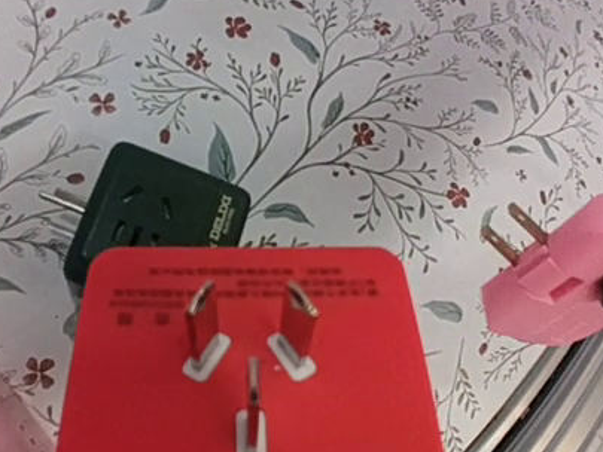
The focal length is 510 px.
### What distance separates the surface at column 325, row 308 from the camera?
Approximately 3 in.

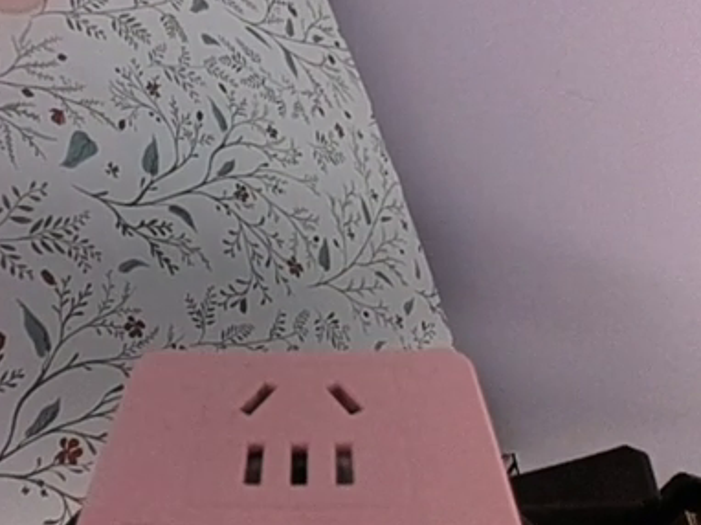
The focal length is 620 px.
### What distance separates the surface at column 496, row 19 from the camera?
Approximately 29 in.

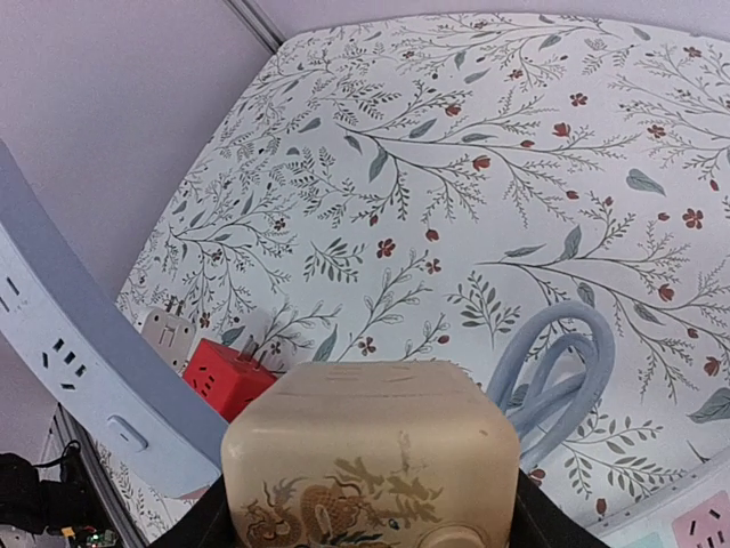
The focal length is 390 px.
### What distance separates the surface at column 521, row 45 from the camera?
Approximately 13 in.

